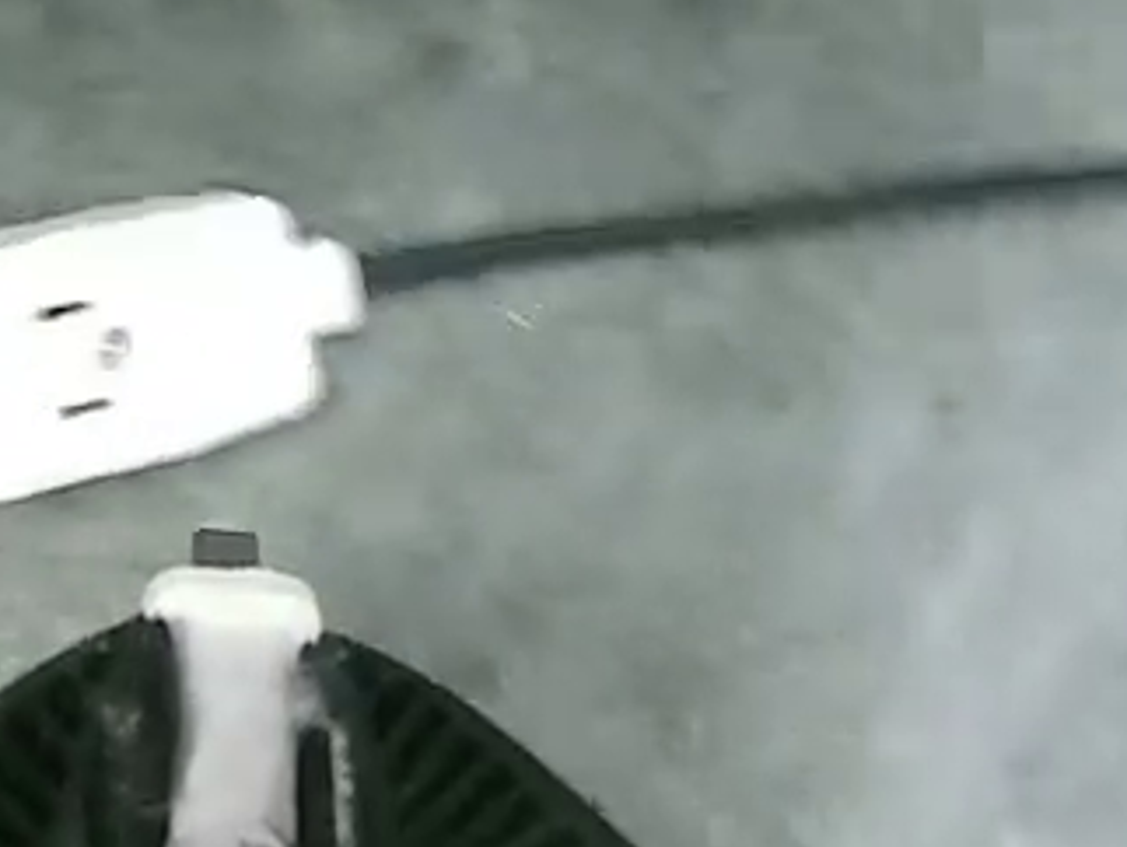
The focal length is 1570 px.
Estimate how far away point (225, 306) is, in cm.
18.7
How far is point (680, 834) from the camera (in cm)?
24.6
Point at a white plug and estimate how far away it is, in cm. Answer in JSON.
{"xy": [138, 334], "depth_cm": 18.4}
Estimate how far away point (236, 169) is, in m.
0.204
